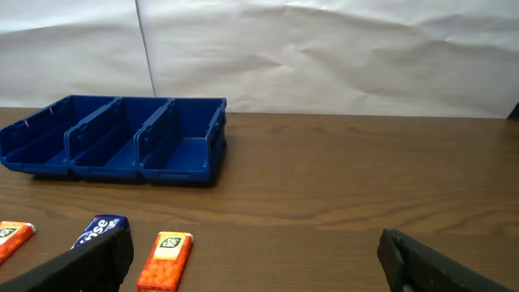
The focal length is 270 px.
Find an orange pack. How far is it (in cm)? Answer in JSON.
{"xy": [166, 259], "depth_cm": 25.2}
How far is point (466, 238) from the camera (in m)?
0.298
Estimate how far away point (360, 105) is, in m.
0.590
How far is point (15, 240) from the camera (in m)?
0.276
